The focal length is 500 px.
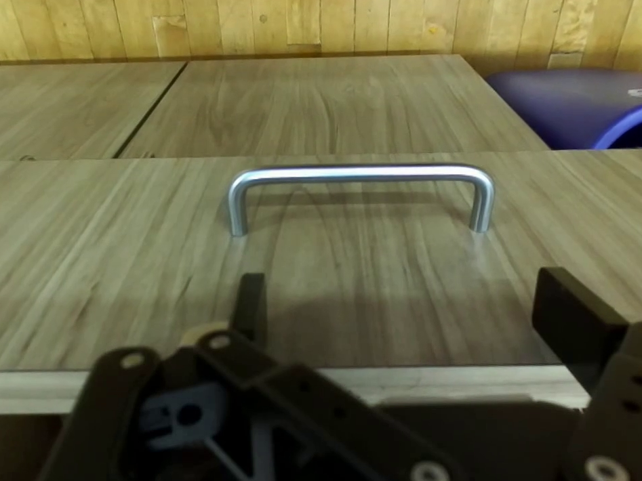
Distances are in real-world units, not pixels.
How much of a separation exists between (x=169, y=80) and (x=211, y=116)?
0.162m

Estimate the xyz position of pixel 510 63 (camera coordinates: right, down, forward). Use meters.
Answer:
(0.347, -0.325, 0.924)

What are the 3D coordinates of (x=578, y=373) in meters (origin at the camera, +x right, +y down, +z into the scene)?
(0.069, 0.036, 0.137)

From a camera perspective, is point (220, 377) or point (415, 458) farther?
point (220, 377)

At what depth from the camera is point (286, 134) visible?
0.546 m

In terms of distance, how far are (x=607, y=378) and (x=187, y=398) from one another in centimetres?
8.6

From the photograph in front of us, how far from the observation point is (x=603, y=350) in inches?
5.01

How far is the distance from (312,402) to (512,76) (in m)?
0.844

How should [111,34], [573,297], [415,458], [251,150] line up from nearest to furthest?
1. [415,458]
2. [573,297]
3. [251,150]
4. [111,34]

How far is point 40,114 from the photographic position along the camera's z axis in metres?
0.590

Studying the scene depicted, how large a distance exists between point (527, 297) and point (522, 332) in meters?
0.022

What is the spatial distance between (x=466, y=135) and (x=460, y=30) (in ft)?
1.496

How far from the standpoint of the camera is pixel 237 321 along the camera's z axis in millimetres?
127

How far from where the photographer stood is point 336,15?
2.901 feet

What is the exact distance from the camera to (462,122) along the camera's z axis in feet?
1.865

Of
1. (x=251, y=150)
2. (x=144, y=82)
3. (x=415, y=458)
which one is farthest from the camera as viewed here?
(x=144, y=82)

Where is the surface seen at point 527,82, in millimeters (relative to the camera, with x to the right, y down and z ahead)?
(305, -234, 750)

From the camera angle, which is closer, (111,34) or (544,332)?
(544,332)

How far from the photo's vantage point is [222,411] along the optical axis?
0.116m

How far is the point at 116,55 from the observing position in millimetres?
914

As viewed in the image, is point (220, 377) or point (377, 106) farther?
point (377, 106)

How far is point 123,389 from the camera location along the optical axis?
9.8cm

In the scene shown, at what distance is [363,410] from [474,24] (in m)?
0.939
